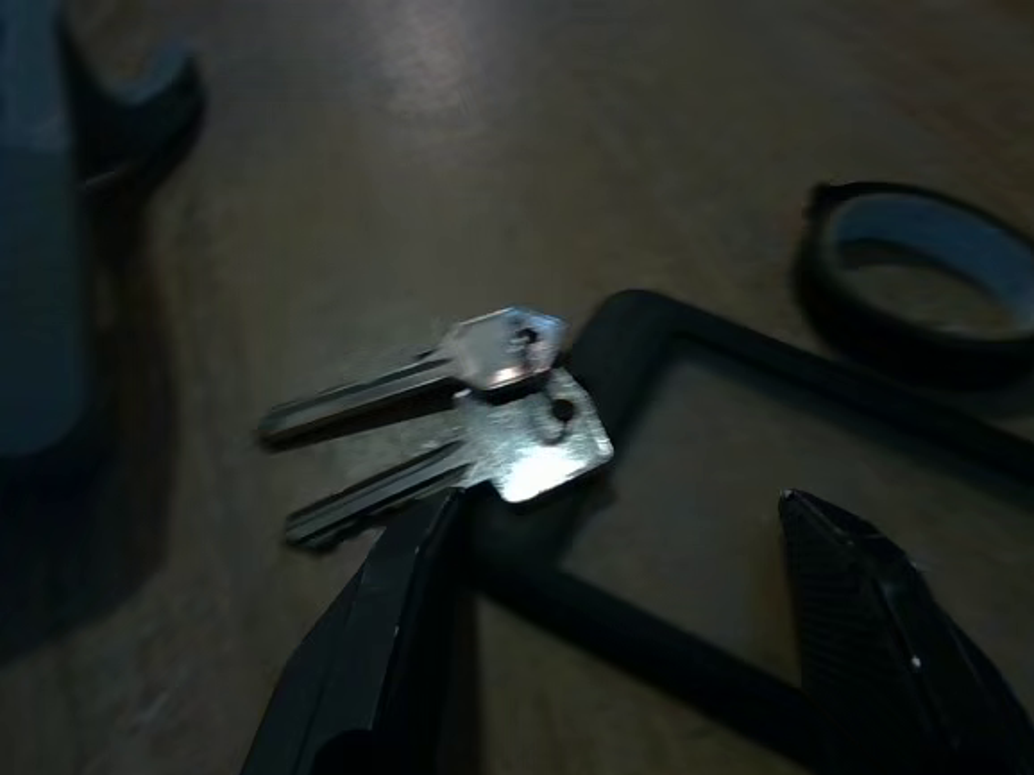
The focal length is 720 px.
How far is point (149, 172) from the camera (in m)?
0.149
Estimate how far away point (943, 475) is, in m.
0.120
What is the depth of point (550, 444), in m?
0.112
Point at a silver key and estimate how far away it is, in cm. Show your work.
Pixel: (498, 349)
Opposite edges: (260, 422), (562, 333)
Apparent size = √((562 − 260)² + (422 − 333)²) = 315 px
Physical size ≈ 5.1 cm
Depth = focal length × physical size ÷ apparent size = 720 × 5.1 ÷ 315 = 11.7 cm
